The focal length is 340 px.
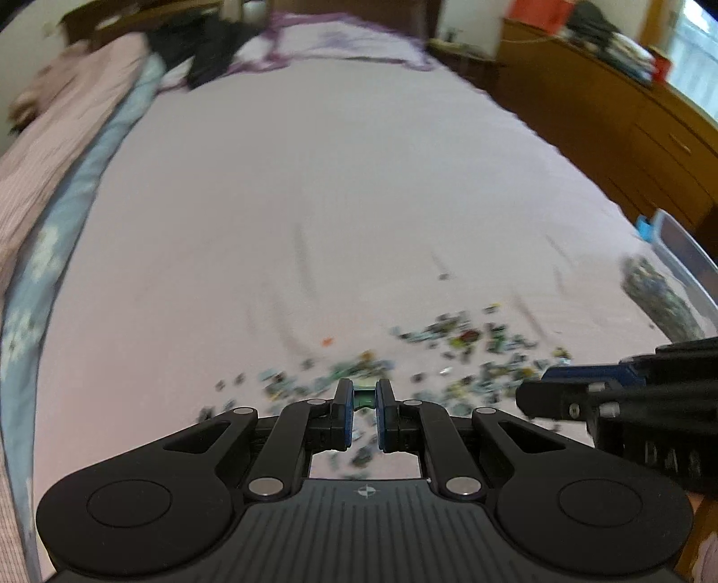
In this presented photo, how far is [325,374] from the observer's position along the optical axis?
34.2cm

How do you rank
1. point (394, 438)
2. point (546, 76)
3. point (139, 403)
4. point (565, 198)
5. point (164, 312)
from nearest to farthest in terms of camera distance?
point (394, 438)
point (139, 403)
point (164, 312)
point (565, 198)
point (546, 76)

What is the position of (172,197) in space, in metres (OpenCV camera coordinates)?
(-0.356, -0.199, 0.510)

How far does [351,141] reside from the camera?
664mm

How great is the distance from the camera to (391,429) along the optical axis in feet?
0.323

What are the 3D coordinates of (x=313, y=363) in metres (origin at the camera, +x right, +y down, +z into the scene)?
(-0.058, 0.061, 0.348)

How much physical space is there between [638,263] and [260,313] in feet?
2.210

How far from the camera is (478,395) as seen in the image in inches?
13.62

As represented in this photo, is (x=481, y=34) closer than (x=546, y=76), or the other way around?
(x=546, y=76)

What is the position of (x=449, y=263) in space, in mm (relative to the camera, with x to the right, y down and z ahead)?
(115, -60, 462)

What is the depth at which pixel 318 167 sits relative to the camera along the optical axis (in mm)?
586

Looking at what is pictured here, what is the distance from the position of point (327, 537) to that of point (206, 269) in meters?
0.433

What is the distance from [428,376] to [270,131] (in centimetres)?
65.2

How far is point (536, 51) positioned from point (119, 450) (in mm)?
2415

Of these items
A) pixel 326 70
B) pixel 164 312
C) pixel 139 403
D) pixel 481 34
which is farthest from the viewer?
pixel 481 34

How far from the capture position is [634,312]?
0.467 meters

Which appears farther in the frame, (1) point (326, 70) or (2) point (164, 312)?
(1) point (326, 70)

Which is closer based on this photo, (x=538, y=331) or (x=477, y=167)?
(x=538, y=331)

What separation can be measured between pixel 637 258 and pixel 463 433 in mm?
672

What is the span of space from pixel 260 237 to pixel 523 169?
2.059ft

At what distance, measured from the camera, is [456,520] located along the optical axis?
1.93 inches

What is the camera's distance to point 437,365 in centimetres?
36.3

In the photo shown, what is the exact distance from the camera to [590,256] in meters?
0.533
